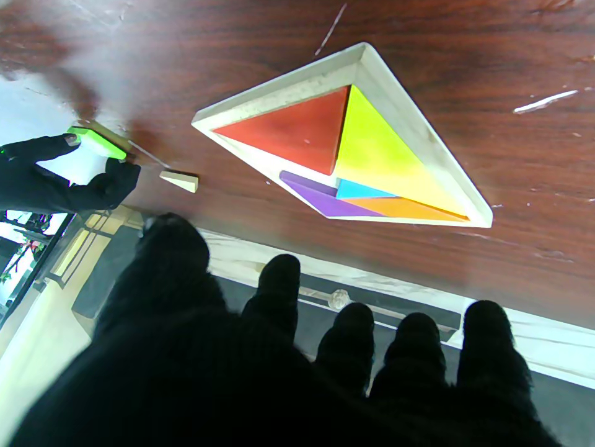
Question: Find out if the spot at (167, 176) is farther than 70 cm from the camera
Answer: no

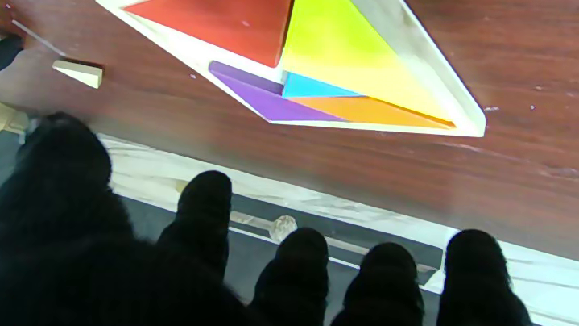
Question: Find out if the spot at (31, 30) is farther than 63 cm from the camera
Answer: no

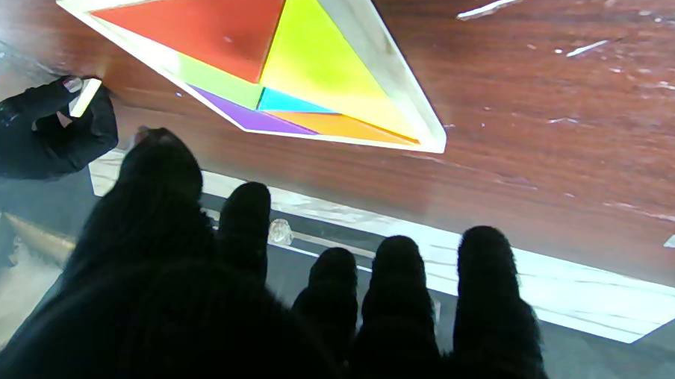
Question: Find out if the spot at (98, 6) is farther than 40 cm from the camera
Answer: no

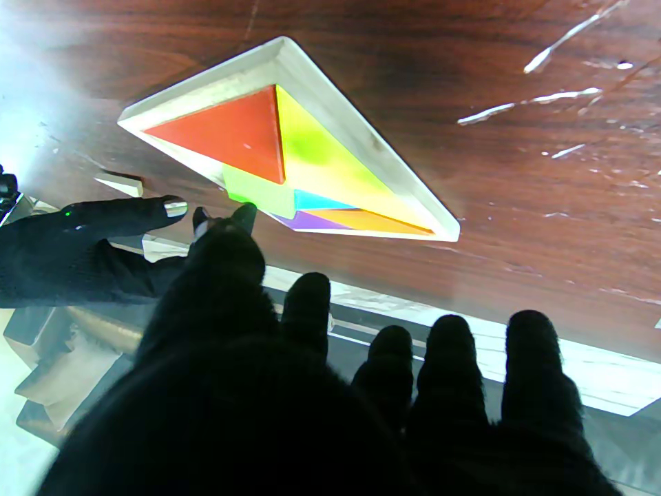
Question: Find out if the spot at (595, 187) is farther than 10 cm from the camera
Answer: yes

